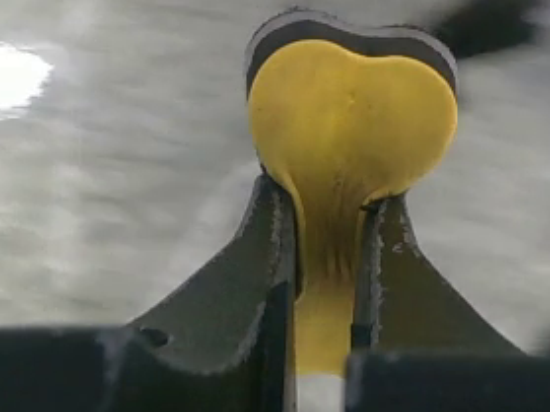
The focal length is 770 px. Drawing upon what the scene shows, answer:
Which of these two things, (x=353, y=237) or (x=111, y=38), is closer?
(x=353, y=237)

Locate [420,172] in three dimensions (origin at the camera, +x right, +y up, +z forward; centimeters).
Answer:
(2.4, 0.6, 12.8)

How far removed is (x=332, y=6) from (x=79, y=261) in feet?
0.388

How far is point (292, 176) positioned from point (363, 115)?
0.051ft

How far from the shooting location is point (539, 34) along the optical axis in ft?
0.862

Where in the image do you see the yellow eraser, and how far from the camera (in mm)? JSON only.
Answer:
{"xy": [349, 123], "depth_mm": 125}

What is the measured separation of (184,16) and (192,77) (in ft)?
0.065

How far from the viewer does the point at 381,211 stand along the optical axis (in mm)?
123

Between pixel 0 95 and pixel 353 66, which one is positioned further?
pixel 0 95

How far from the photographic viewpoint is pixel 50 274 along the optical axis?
269 mm

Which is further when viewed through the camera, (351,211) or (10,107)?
(10,107)

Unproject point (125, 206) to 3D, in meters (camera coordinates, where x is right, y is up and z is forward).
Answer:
(-0.048, 0.001, 0.263)

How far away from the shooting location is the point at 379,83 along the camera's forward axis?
4.85 inches

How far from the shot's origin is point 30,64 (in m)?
0.238

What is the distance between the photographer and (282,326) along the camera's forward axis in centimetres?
8.4

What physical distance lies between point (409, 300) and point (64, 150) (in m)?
0.184

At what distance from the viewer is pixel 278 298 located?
91mm

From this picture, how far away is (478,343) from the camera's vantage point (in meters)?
0.079
